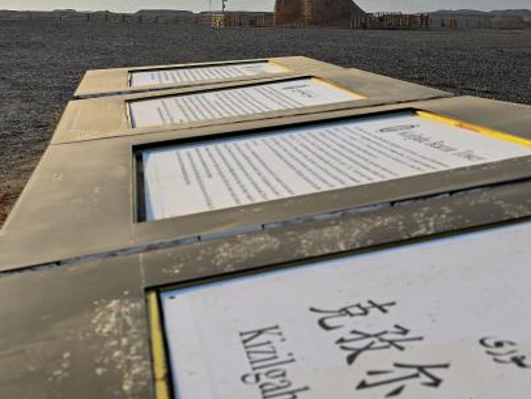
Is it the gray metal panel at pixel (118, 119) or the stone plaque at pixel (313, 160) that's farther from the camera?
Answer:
The gray metal panel
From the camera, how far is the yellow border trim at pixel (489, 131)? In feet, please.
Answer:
7.3 feet
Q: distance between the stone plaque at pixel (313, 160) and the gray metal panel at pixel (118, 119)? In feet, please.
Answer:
2.8 feet
